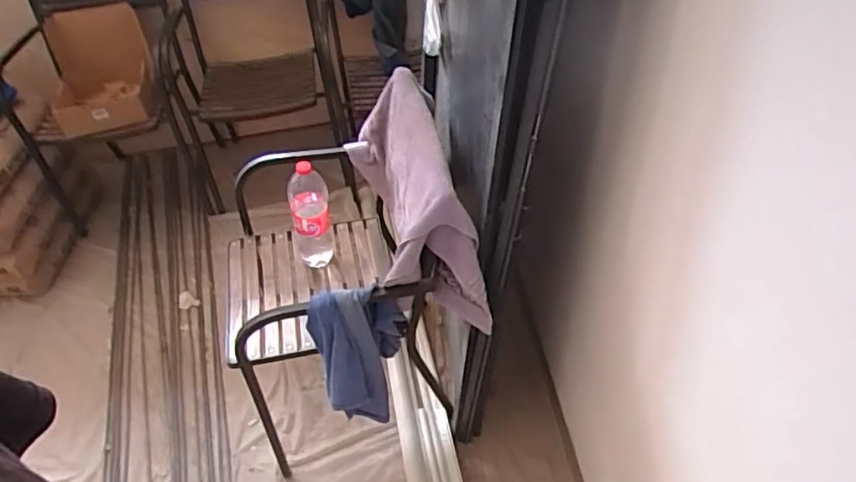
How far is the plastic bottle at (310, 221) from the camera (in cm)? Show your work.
Edge pixels: (303, 160), (317, 268)
Real size ≈ 25.4 cm
Apparent size = √((317 − 303)² + (268 − 160)²) = 109 px
Focal length ≈ 610 px
Distance from the camera = focal length × real size ÷ apparent size = 610 × 25.4 ÷ 109 = 142.1 cm
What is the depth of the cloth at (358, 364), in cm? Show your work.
Edge pixels: (375, 284), (375, 421)
Real size ≈ 28.1 cm
Apparent size = 421 − 284 = 137 px
Distance from the camera = focal length × real size ÷ apparent size = 610 × 28.1 ÷ 137 = 125.1 cm
